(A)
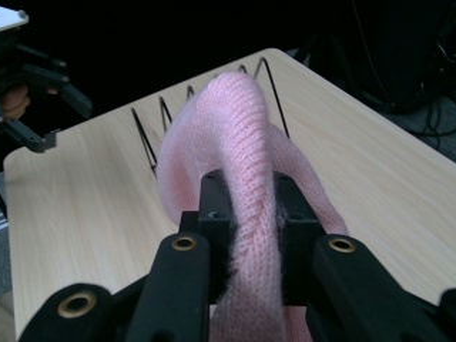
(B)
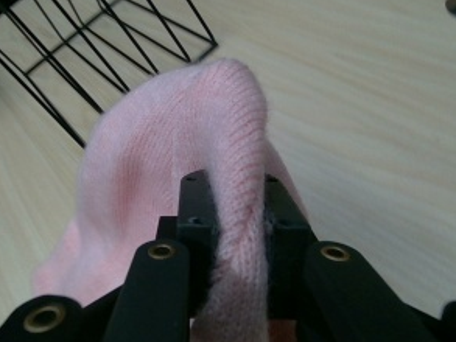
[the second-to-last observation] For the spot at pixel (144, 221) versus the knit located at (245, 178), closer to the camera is the knit located at (245, 178).
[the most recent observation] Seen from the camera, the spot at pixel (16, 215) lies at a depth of 28.5 centimeters.
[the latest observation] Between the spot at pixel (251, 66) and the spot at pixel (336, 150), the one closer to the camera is the spot at pixel (336, 150).
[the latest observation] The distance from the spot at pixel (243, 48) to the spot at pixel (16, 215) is 25.8 centimeters.
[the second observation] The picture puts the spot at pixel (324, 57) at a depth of 29.2 centimeters.
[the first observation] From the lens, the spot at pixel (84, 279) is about 37.9 centimeters away.
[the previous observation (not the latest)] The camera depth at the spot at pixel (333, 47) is 151.0 centimeters.
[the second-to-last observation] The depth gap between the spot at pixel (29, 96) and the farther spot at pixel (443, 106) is 121.8 centimeters.
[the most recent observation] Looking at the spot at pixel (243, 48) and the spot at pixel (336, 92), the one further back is the spot at pixel (243, 48).
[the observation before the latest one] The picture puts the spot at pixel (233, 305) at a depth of 7.5 centimeters.
